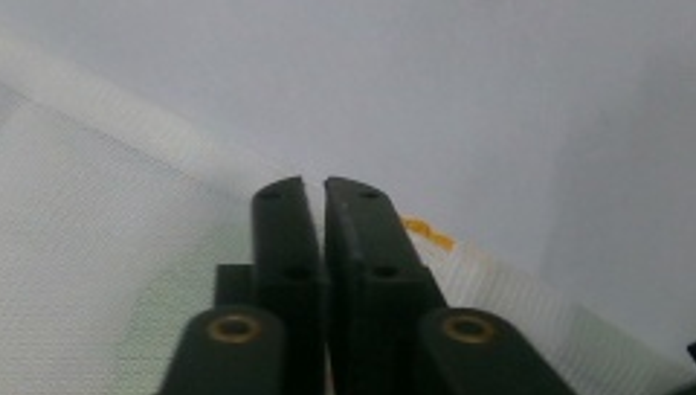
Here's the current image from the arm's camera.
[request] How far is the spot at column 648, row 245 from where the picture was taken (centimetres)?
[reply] 13.8cm.
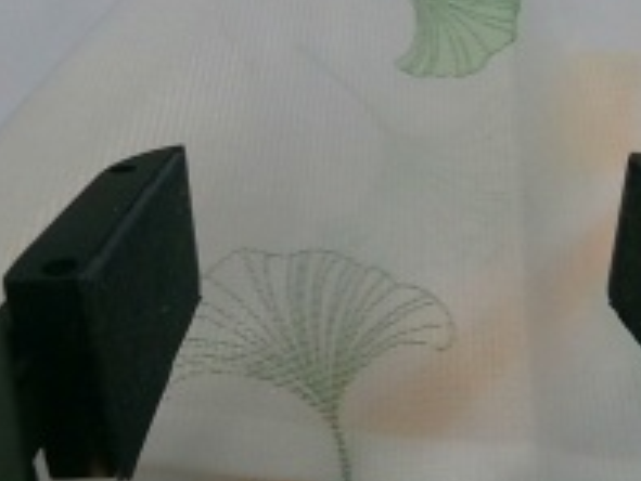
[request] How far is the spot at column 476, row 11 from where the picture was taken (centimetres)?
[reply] 19.6cm.
